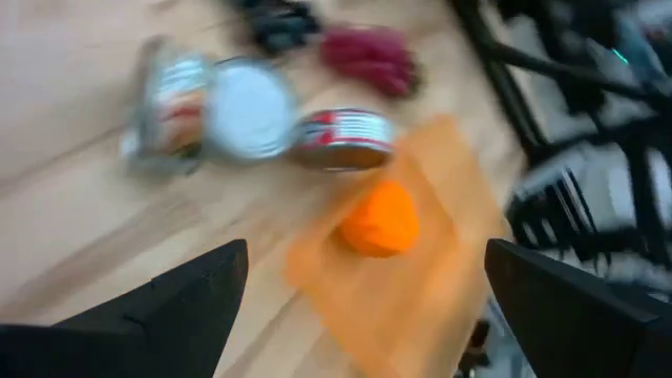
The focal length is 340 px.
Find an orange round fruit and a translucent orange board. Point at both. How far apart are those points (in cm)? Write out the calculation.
Orange round fruit: pixel (380, 218), depth: about 30.8 cm
Translucent orange board: pixel (421, 305), depth: about 39.5 cm
Difference in the image plane: about 12.2 cm
Depth difference = 39.5 - 30.8 = 8.7 cm
Straight-line distance = sqrt(difference in the image plane^2 + depth difference^2) = sqrt(12.2^2 + 8.7^2) = 15.0 cm
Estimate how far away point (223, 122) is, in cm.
25.6
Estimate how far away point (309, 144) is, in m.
0.290
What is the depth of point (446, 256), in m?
0.444
